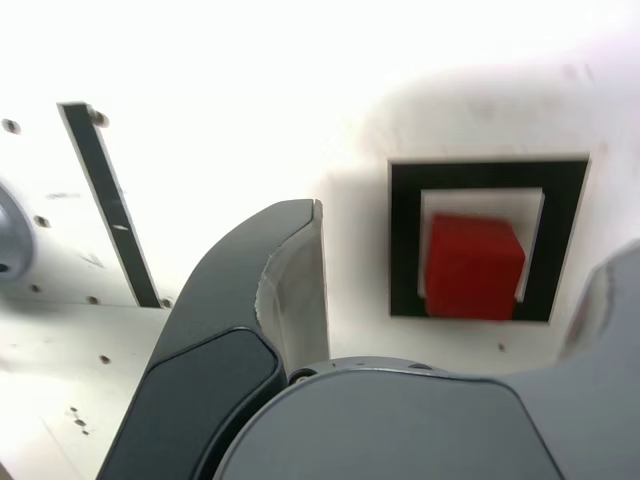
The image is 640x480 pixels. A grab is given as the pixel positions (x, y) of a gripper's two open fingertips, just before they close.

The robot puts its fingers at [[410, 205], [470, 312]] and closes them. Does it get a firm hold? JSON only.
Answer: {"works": true}

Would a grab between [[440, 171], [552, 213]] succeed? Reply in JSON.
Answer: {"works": false, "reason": "slips"}

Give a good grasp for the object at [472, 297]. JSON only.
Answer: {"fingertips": [[390, 227], [519, 304]]}

